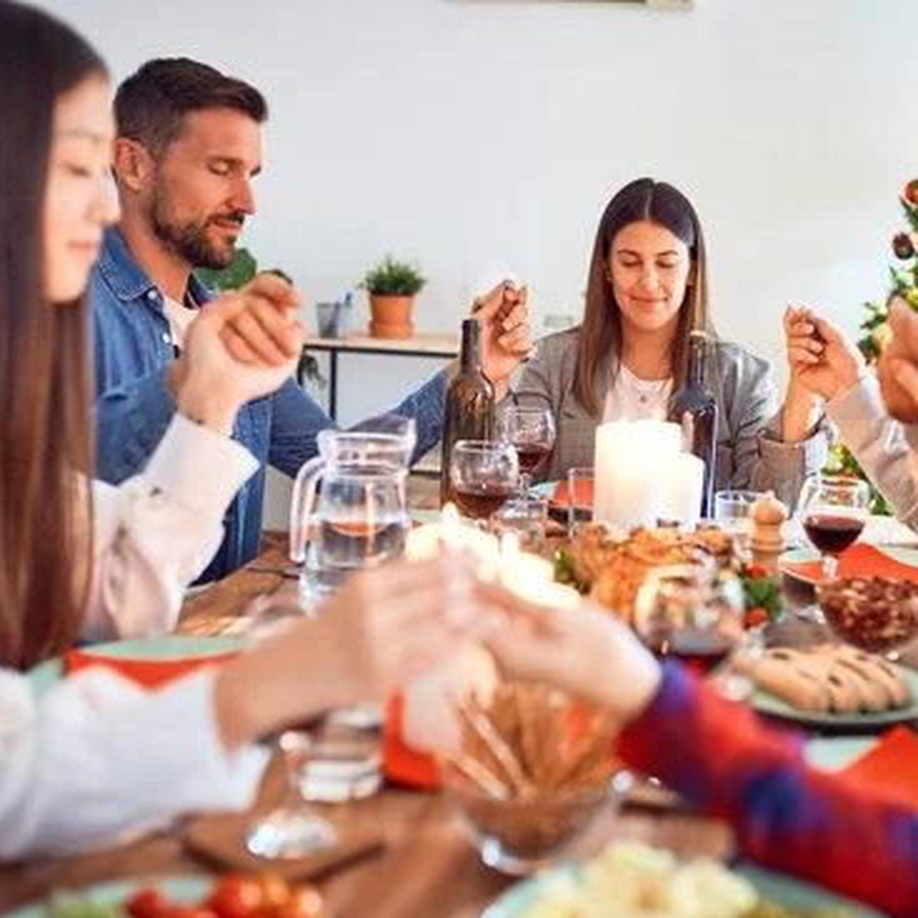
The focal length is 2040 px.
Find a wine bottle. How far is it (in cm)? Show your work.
Location: (466, 401)
Edge pixels: (448, 501), (479, 321)
Span in pixels = √((479 − 448)² + (501 − 321)²) = 183 px
Physical span ≈ 24.4 cm
Depth = focal length × physical span ÷ span in pixels = 2040 × 24.4 ÷ 183 = 272.0 cm
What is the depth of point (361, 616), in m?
1.459
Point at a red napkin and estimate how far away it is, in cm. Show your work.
Location: (141, 666)
Edge pixels: (63, 666), (236, 656)
Span in pixels = √((236 − 63)² + (666 − 656)²) = 173 px
Physical span ≈ 15.3 cm
Depth = focal length × physical span ÷ span in pixels = 2040 × 15.3 ÷ 173 = 180.4 cm
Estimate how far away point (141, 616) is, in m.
1.965
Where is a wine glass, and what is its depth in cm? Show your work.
Location: (694, 621)
Edge pixels: (654, 569), (749, 696)
Span in pixels = √((749 − 654)² + (696 − 569)²) = 159 px
Physical span ≈ 13.9 cm
Depth = focal length × physical span ÷ span in pixels = 2040 × 13.9 ÷ 159 = 178.3 cm
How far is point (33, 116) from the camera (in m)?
1.702
